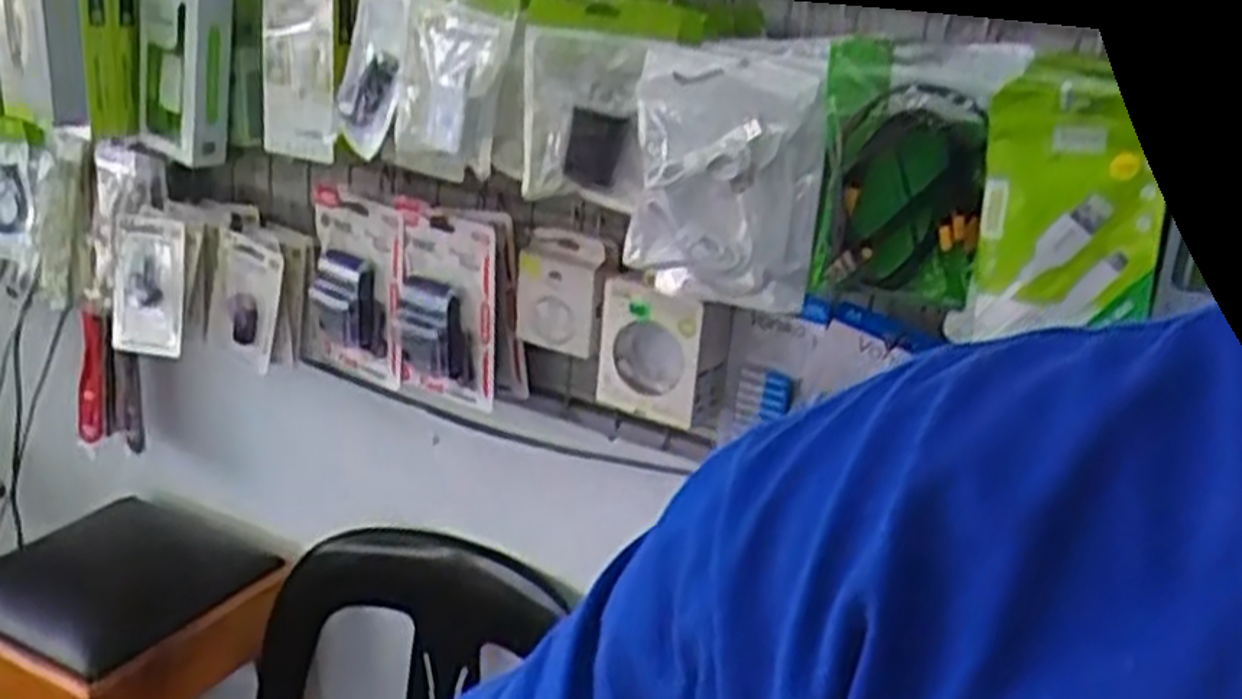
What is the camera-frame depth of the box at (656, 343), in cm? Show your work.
Edge pixels: (599, 338), (725, 375)
Physical span parallel to the image plane ≈ 11.2 cm
Span in pixels = √((725 - 599)² + (375 - 338)²) = 131 px
Focal length ≈ 1130 px
Depth = focal length · physical span / span in pixels = 1130 · 11.2 / 131 = 96.6 cm
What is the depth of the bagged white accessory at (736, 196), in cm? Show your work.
Edge pixels: (729, 48), (729, 305)
Physical span parallel to the image plane ≈ 17.7 cm
Span in pixels = 305 - 48 = 257 px
Depth = focal length · physical span / span in pixels = 1130 · 17.7 / 257 = 77.8 cm
